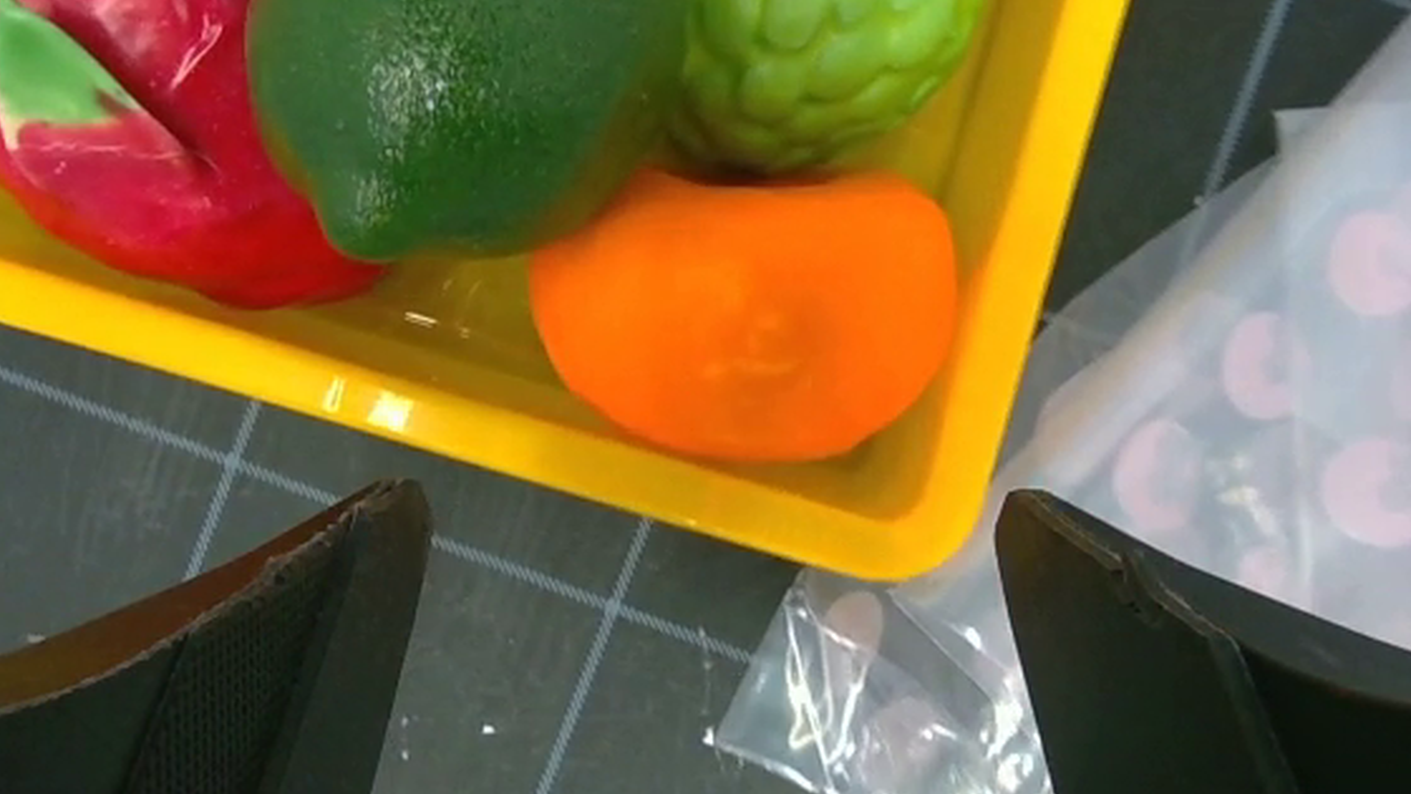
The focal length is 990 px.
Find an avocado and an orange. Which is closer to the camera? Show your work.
Avocado: pixel (469, 6), depth ≈ 13.9 cm
Orange: pixel (762, 321), depth ≈ 17.3 cm
Comparison: 13.9 < 17.3
Closer: avocado
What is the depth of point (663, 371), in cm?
17.8
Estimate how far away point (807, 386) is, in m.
0.179
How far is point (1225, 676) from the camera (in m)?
0.084
